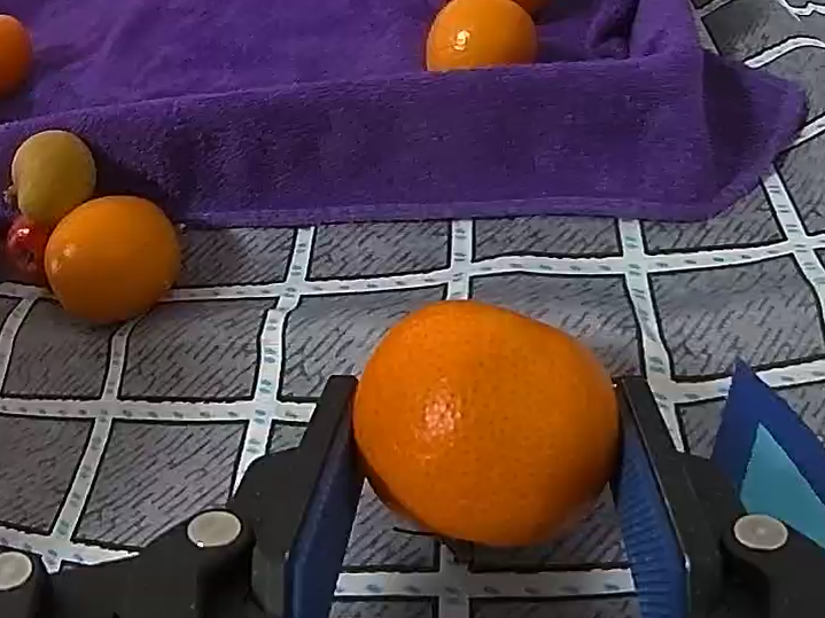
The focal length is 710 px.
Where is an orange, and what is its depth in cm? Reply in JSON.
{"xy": [487, 425], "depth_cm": 9.4}
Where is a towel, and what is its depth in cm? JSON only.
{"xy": [269, 13], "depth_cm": 26.5}
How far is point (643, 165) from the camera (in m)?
0.17
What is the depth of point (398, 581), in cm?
11.5
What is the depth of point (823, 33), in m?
0.23
